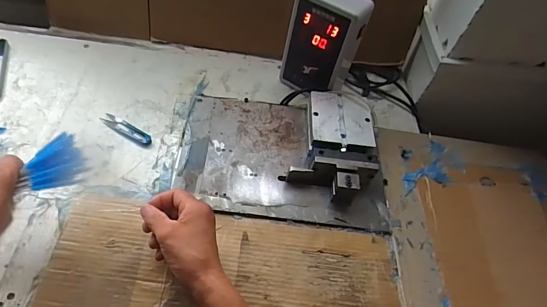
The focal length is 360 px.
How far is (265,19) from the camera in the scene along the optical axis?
2.443ft

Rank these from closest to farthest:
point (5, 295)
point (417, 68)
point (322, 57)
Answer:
point (5, 295), point (322, 57), point (417, 68)

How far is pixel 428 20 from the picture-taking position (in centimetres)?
70.0

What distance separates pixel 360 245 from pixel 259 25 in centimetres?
48.7

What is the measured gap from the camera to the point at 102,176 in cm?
51.6

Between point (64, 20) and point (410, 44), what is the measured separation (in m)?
0.717

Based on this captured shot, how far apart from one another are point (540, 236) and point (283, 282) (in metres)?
0.397

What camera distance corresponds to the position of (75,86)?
0.621 m

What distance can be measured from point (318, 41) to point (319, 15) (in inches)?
1.60

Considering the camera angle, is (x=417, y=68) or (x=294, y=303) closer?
(x=294, y=303)

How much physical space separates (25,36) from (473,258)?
90.6 centimetres

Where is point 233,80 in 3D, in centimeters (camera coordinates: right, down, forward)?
(-7.9, -14.0, 68.8)

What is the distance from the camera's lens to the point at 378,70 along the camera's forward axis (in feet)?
2.494

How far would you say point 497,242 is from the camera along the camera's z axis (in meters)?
0.545

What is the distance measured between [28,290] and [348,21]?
1.860 ft

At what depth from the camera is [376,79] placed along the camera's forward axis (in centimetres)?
75.7

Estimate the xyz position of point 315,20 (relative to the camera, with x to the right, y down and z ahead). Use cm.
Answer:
(6.3, -21.0, 58.8)

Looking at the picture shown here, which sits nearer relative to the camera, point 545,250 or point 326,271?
point 326,271

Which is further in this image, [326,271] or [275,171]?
[275,171]

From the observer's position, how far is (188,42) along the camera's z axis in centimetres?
76.6

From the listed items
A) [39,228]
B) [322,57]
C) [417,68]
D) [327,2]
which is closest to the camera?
[39,228]

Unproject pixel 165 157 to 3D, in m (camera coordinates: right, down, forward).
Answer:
(-0.173, 0.007, 0.552)

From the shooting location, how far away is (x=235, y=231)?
487mm
